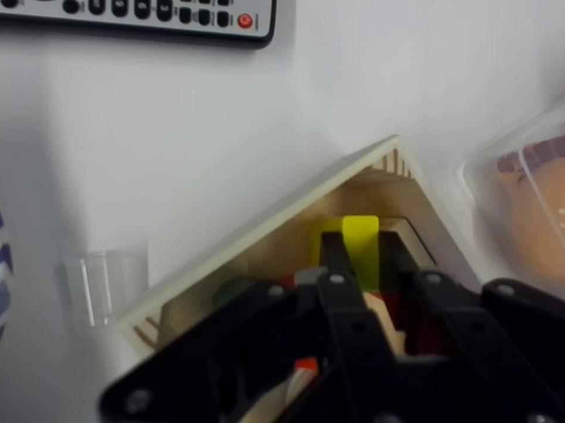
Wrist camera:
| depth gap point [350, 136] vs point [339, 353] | 152 millimeters |
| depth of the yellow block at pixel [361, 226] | 168 millimeters |
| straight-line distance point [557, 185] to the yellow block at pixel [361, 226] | 126 millimeters |
